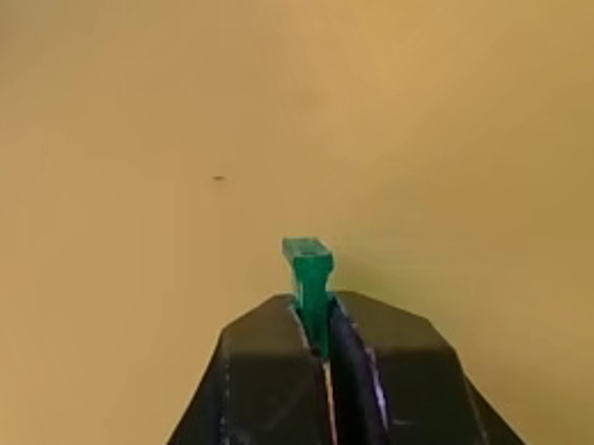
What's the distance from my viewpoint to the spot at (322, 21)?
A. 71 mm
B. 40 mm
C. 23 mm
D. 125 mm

D

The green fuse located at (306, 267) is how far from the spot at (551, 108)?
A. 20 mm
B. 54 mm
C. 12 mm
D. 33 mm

D

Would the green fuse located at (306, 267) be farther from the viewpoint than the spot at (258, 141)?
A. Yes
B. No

B

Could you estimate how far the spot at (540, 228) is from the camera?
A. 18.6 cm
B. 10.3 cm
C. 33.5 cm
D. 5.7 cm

B

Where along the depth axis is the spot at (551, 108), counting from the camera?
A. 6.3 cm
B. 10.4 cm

B

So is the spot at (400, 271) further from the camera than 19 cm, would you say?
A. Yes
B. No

B

